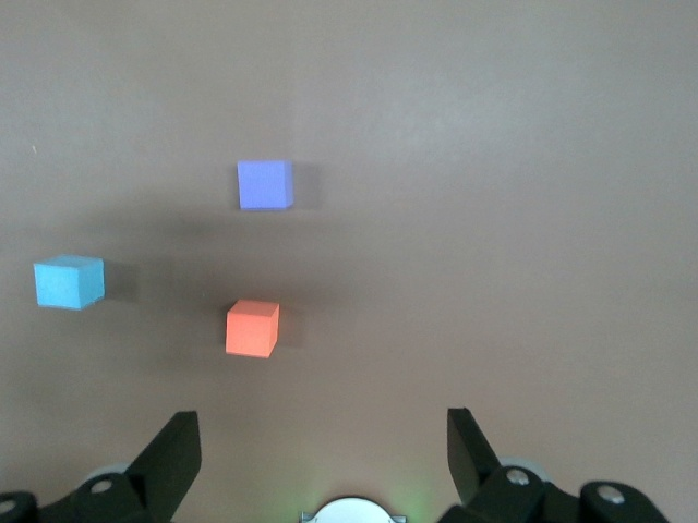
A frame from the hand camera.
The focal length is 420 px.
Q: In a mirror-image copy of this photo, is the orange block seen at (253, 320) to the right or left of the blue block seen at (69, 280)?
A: Left
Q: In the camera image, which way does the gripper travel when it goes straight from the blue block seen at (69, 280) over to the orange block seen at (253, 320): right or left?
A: Right
